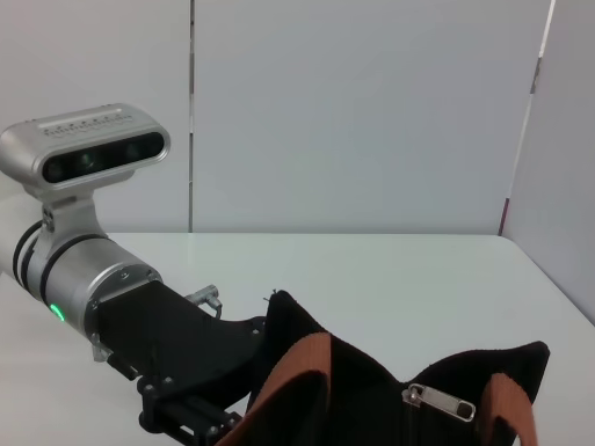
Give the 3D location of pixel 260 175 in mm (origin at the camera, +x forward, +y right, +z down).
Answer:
(829, -44, -56)

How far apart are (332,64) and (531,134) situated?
10.23 inches

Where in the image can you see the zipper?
(415, 437)

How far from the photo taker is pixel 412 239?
2.866ft

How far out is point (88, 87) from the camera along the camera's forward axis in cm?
75.6

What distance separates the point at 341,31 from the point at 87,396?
458mm

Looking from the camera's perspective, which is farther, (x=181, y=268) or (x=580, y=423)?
(x=181, y=268)

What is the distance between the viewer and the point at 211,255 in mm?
788

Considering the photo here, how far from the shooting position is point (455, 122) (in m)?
0.837

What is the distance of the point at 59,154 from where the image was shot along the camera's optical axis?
0.351 metres

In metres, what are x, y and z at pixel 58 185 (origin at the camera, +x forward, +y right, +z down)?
(0.359, -0.120, -0.019)

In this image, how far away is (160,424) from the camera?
1.092 ft

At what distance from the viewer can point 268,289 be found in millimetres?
732

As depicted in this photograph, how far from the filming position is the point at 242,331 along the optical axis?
36.5cm

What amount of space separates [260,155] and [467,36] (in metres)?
0.271

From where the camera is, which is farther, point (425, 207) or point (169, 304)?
point (425, 207)

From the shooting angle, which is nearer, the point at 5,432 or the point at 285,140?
the point at 5,432

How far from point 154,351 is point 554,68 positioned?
2.038 ft
